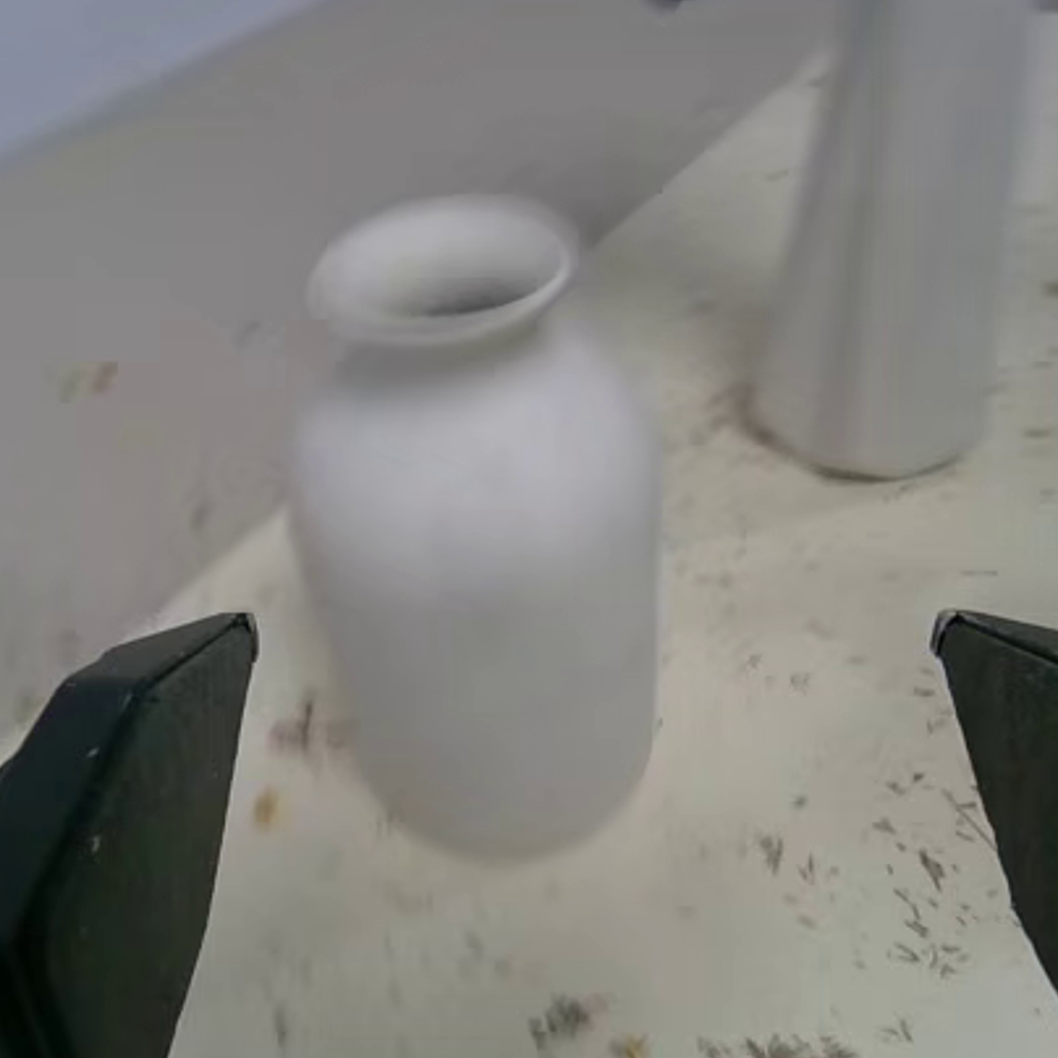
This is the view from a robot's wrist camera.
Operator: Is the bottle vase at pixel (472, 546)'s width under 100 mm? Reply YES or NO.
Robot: YES
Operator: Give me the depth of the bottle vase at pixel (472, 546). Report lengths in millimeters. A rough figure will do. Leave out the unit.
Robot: 176
